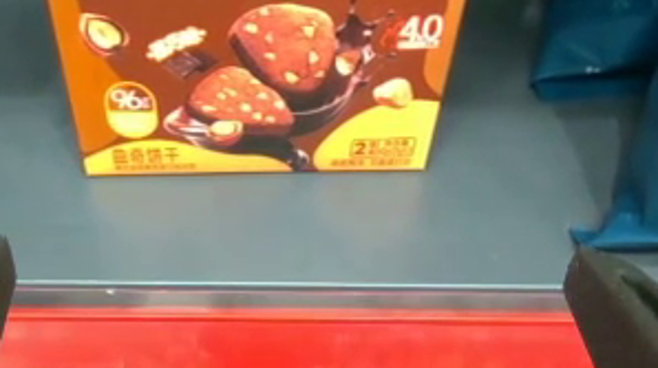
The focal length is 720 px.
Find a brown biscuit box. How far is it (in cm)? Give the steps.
Location: (255, 3)
Edges: (56, 33), (458, 33)
Apparent size = 458 - 56 = 402 px
Physical size ≈ 12.8 cm
Depth = focal length * physical size / apparent size = 720 * 12.8 / 402 = 22.9 cm
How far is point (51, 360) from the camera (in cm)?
24.7
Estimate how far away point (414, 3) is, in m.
0.221
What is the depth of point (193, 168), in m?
0.272
